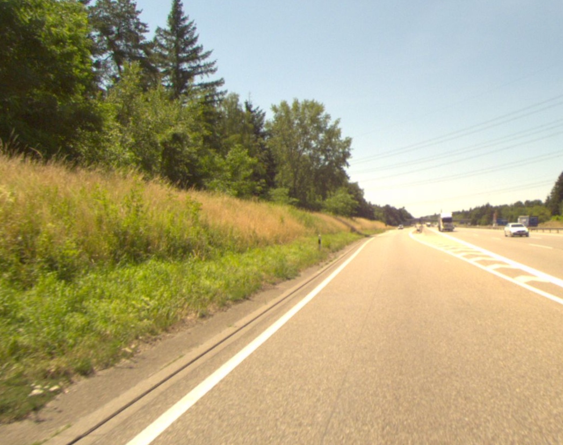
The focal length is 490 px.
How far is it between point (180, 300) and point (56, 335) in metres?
2.91

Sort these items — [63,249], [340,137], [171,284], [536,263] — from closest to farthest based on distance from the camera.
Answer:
[63,249] → [171,284] → [536,263] → [340,137]

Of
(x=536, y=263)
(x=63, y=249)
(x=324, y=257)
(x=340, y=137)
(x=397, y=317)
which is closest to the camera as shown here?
(x=397, y=317)

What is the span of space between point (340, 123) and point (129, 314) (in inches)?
2795

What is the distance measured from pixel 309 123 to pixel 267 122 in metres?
8.73

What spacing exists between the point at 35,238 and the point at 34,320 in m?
2.36

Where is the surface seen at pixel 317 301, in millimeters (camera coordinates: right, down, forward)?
(910, 1747, 11000)

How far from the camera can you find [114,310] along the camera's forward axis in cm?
803

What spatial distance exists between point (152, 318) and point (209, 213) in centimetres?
1108

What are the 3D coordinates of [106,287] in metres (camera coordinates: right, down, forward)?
(-2.66, 1.06, 8.88)

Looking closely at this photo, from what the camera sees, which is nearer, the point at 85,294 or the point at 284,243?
the point at 85,294

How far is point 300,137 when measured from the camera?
7740cm

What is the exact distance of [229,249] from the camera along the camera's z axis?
15.9 meters

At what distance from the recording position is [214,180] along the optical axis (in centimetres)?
3856

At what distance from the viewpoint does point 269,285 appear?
13.3m

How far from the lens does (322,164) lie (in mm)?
76961

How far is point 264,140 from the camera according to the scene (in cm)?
8006

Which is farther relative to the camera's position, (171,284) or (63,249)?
(171,284)

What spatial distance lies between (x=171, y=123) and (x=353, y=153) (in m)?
51.6

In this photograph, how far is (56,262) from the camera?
27.8ft

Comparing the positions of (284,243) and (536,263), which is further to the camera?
(284,243)

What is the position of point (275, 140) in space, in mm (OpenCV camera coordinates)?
(126, -12888, 79823)

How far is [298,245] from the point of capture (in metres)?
24.2
